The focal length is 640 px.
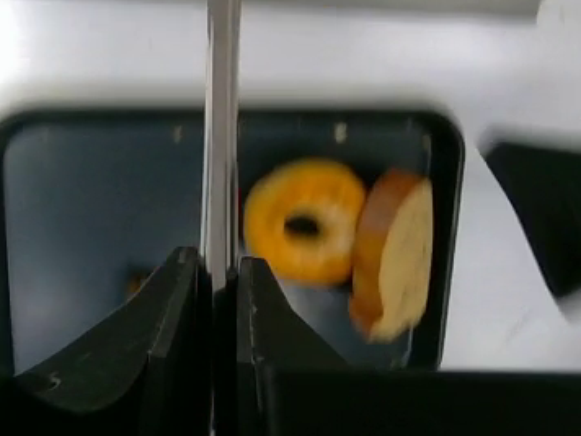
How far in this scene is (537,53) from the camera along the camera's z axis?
1.691 ft

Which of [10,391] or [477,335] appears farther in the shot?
[477,335]

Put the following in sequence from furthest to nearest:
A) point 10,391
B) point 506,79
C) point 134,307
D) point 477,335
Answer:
point 477,335
point 506,79
point 134,307
point 10,391

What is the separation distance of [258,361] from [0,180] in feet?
1.164

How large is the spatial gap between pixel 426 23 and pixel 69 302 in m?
0.323

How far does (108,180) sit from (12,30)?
4.33 inches

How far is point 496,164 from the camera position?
276 mm

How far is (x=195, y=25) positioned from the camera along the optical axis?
411 mm

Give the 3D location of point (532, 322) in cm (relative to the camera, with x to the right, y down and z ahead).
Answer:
(21.5, 9.3, 59.1)

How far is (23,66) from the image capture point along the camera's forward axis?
378 mm

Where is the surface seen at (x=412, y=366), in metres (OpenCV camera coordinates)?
(0.100, 0.123, 0.546)

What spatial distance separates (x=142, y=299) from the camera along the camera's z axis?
0.359 feet

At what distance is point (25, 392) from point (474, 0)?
48.5 cm

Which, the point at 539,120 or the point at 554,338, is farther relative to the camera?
the point at 554,338

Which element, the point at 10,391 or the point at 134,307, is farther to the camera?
the point at 134,307

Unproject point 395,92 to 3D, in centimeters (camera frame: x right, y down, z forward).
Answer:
(7.7, -9.3, 47.8)

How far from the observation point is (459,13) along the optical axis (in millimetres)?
468

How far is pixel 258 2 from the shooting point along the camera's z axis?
0.413 meters

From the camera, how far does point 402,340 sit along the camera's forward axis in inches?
21.28

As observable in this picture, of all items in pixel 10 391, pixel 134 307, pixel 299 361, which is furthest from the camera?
pixel 134 307

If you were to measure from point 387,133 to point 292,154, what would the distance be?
77mm

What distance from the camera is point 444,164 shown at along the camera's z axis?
497mm

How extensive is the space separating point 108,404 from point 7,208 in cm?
37.3
